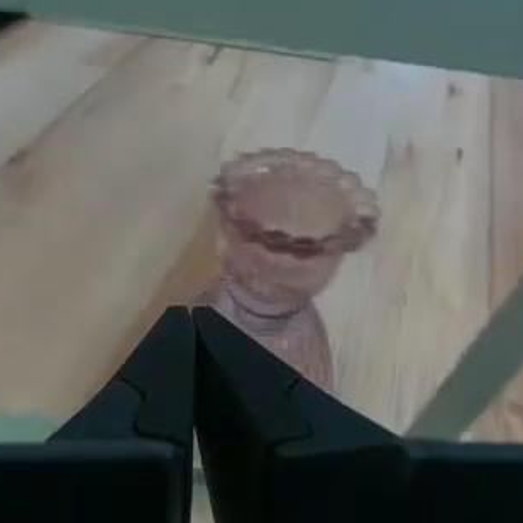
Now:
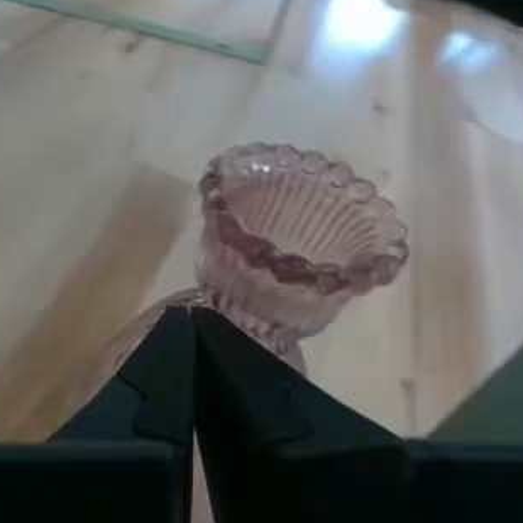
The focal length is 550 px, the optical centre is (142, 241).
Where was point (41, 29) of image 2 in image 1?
[130, 53]
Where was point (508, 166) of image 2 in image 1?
out of view
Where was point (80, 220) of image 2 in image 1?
[180, 215]
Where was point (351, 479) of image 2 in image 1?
on the gripper
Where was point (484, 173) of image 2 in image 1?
out of view
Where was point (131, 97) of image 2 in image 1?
[214, 105]
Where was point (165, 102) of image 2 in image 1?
[245, 106]
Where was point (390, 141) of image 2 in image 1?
[464, 121]
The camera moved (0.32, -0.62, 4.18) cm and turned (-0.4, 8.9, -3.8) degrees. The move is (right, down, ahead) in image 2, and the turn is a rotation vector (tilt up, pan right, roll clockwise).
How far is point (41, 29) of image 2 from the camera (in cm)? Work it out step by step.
In image 1: (130, 53)
Lens distortion: small
Corrected for the turn = (130, 53) rotated by (0.4, -8.9, 3.8) degrees = (56, 43)
Shift in x = 56 - 41 = 15 px
Pixels from centre = 56 - 142 = -86 px
Depth = (focal length · move right - pixels from centre · move ahead) / shift = (550 · 0.32 - (-86) · 4.18) / 15 = (176 - (-359.48)) / 15 = 535.48 / 15 = 35.7 cm
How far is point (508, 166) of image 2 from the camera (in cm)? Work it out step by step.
In image 1: out of view, so can't triangulate
Depth ≈ 33.2 cm
